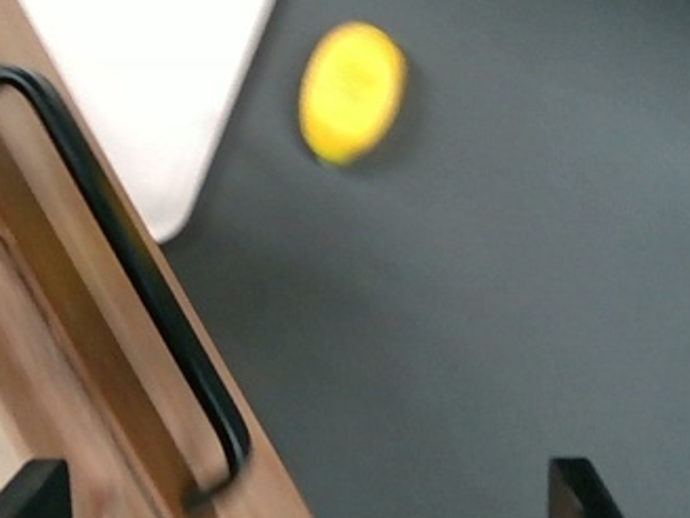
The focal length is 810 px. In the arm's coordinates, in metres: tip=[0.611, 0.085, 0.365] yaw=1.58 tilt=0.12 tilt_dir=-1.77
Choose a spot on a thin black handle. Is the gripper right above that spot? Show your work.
Thin black handle: pixel (120, 230)
Spot straight below the gripper: (408, 214)
Offset right in the image ≈ -0.053 m
Offset up in the image ≈ 0.039 m
Image right, in the arm's axes = (cos(yaw), sin(yaw)) = (cos(1.58), sin(1.58)) = (-0.009, 1.000)
Image up, in the arm's axes = (-sin(yaw), cos(yaw)) = (-1.000, -0.009)
Move = offset right × image right + offset up × image up = -0.053 × (-0.009, 1.000) + 0.039 × (-1.000, -0.009) = (-0.039, -0.053) m
Goal = tip + move = (0.611, 0.085) + (-0.039, -0.053) = (0.572, 0.032) m
Distance to move = √((-0.039)² + (-0.053)²) = 0.066 m
Lined up (within 0.02 m)? 0.066 ≥ 0.02, so no
